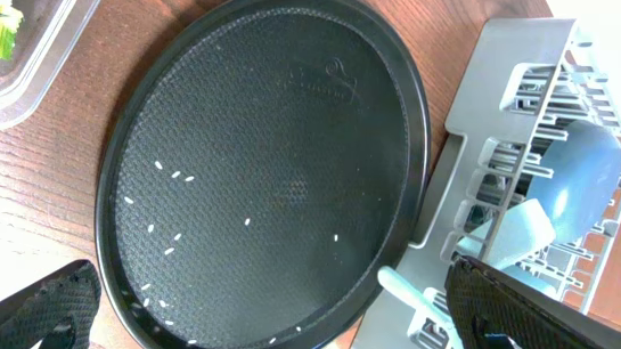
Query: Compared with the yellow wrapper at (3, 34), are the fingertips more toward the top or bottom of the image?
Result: The fingertips are nearer the bottom of the image than the yellow wrapper at (3, 34).
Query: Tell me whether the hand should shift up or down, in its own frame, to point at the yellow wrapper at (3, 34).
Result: Go up.
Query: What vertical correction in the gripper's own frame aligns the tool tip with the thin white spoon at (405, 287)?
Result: It's 0.25 m down in the gripper's frame.
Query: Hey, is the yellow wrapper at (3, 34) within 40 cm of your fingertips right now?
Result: yep
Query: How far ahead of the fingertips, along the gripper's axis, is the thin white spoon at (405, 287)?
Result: About 0.23 m along the axis.
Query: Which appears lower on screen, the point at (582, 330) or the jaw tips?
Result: The point at (582, 330) is lower in the photo.
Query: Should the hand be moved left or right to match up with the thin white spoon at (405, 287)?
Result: Right!
